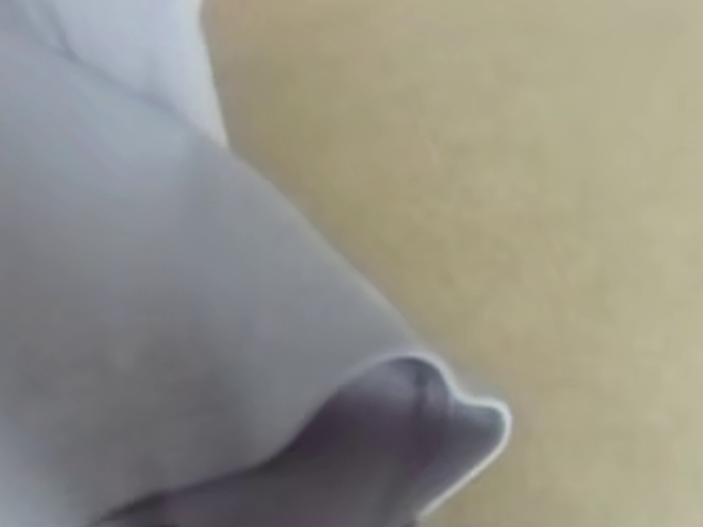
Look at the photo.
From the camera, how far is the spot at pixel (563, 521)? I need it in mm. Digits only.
128
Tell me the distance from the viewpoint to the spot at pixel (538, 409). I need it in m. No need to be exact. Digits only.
0.14
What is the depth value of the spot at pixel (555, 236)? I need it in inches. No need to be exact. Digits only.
6
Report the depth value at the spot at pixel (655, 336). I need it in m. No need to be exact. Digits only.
0.14
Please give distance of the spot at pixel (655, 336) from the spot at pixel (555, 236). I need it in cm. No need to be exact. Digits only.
3
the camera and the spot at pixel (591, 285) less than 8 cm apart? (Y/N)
N.
